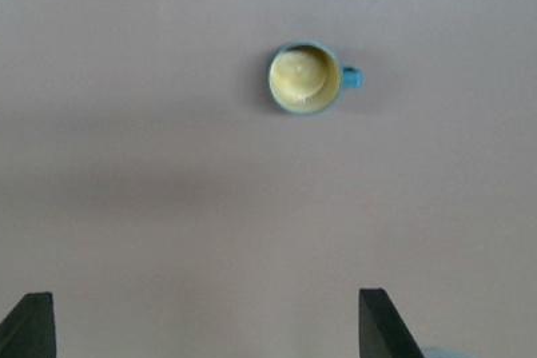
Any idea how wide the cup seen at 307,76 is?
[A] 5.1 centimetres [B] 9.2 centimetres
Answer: [B]
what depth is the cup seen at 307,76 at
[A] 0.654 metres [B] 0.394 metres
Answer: [A]
